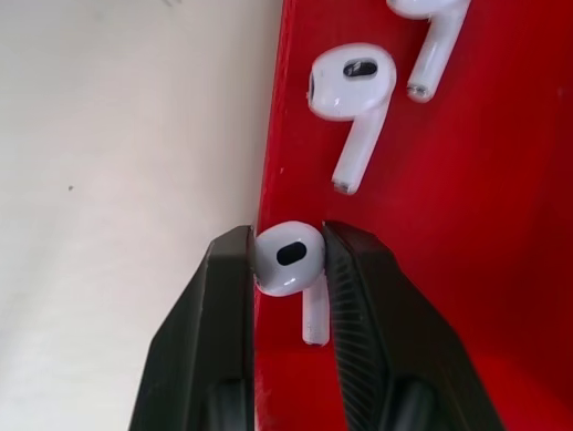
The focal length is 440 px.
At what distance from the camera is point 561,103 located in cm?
12.1

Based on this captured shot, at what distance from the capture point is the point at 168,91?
10.9 cm

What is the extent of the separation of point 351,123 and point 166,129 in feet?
0.160

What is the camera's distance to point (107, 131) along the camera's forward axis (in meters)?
0.109

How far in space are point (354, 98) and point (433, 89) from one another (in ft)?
0.081

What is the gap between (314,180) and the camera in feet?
0.390

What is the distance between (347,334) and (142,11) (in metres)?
0.089

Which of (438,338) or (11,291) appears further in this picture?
(11,291)

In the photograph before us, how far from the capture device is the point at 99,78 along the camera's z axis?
10.6 centimetres

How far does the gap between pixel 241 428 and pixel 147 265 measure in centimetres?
6.8

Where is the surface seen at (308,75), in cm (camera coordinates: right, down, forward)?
(0.6, -3.6, 11.1)

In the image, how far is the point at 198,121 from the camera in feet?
0.368

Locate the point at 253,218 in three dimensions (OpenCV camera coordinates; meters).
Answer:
(-0.009, 0.001, 0.120)

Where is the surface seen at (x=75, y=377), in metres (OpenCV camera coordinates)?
(-0.062, 0.047, 0.125)

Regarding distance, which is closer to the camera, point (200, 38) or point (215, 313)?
point (215, 313)

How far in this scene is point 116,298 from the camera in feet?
0.397

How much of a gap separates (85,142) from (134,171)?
1.4 centimetres

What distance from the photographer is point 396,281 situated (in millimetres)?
73

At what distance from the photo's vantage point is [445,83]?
0.116 m

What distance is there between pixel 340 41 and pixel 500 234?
0.072 metres

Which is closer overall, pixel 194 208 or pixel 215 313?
pixel 215 313
